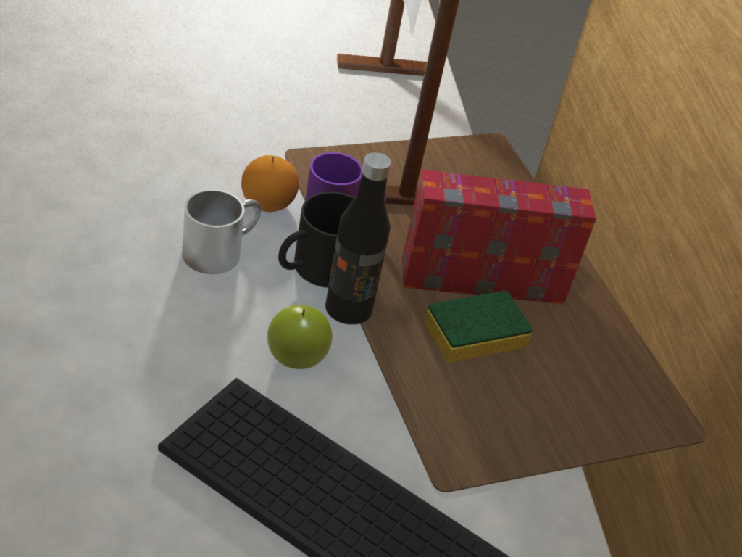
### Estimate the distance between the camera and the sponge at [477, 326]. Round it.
4 ft.

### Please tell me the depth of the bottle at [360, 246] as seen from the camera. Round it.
4 ft.

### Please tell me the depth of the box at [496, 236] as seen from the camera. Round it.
5 ft.

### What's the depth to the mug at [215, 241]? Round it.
5 ft.

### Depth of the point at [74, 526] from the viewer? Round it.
4 ft.

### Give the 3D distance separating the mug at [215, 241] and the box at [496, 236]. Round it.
1 ft.

